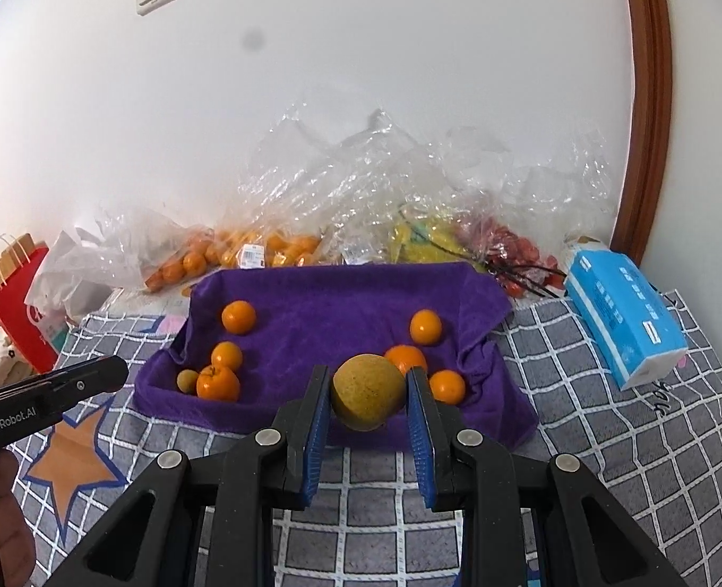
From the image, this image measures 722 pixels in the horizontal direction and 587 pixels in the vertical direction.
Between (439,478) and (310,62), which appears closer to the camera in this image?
(439,478)

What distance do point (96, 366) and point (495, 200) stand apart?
46.7 cm

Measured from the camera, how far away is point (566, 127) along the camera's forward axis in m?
0.40

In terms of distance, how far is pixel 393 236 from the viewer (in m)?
0.41

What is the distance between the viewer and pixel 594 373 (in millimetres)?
250

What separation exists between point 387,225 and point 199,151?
1.138 ft

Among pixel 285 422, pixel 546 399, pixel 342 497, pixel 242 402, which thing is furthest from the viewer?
pixel 242 402

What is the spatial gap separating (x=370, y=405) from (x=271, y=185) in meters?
0.40

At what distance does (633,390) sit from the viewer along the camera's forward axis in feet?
0.77

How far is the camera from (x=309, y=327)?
0.36 meters

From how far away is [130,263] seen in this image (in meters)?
0.37

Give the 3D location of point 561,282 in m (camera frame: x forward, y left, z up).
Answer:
(0.384, -0.272, 0.015)

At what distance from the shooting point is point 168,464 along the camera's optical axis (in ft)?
0.20

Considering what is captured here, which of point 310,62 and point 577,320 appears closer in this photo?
point 577,320

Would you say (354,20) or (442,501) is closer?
(442,501)

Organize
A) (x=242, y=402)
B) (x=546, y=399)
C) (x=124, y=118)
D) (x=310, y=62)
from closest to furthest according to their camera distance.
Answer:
1. (x=546, y=399)
2. (x=242, y=402)
3. (x=310, y=62)
4. (x=124, y=118)

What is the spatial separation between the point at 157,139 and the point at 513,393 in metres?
0.64

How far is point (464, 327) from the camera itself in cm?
30.8

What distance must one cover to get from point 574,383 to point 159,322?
50.8 cm

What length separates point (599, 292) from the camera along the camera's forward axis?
10.80 inches

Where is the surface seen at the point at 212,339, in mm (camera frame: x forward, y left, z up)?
(359, 177, -54)

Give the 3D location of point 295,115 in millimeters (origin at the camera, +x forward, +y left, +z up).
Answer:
(354, 81, 218)

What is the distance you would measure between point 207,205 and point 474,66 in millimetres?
494
